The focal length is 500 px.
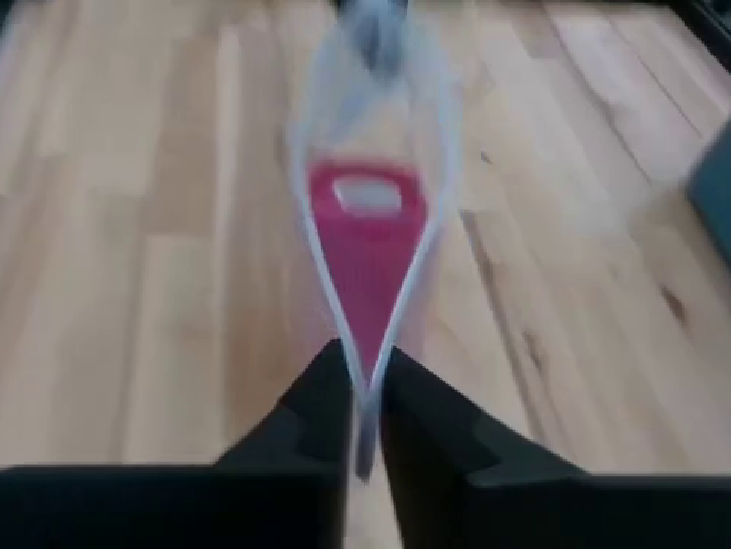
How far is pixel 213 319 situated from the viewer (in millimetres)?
287

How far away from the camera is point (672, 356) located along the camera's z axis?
33.6cm

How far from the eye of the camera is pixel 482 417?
0.074 m

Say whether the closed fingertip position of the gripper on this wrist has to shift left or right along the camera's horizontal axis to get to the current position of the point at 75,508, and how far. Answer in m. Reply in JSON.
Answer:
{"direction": "left", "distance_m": 0.021}

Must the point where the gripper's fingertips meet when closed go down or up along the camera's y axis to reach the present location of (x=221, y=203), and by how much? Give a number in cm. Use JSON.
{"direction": "up", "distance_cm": 6.8}

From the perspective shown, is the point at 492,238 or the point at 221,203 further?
the point at 492,238

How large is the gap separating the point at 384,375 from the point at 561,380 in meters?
0.248

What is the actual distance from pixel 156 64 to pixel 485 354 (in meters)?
0.352

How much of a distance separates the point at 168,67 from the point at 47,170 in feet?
0.465

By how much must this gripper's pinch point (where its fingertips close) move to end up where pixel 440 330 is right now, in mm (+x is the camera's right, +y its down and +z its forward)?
(46, 16, 204)

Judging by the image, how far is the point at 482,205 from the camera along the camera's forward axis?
38.2 centimetres

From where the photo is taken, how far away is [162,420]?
25.0cm

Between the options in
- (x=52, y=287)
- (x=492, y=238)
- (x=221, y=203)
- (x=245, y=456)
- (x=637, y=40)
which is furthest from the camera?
(x=637, y=40)

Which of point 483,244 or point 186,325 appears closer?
point 186,325

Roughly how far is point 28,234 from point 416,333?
25.3 centimetres

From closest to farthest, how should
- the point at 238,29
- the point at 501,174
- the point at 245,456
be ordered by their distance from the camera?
1. the point at 245,456
2. the point at 501,174
3. the point at 238,29

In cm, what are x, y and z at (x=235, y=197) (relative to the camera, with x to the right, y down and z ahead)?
(-9.2, -5.4, 34.2)

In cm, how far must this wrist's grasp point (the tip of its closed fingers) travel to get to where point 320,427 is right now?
4.4

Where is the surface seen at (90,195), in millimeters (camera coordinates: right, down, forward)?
(-187, -53, 319)

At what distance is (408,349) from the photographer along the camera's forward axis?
0.302 meters

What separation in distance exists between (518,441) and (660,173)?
453 mm

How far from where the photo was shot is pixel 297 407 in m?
0.072

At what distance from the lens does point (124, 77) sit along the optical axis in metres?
0.390

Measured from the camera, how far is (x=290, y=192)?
13.94 inches

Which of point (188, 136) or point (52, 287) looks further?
point (188, 136)

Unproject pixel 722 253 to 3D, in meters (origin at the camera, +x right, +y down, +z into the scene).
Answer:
(0.270, -0.016, 0.399)

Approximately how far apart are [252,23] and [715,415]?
0.477m
